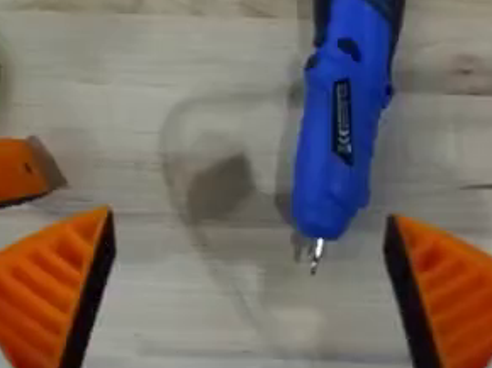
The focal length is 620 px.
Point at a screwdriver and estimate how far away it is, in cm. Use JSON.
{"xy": [358, 4], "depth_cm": 36.5}
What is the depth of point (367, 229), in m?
0.412
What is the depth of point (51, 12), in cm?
40.8
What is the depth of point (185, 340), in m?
0.421
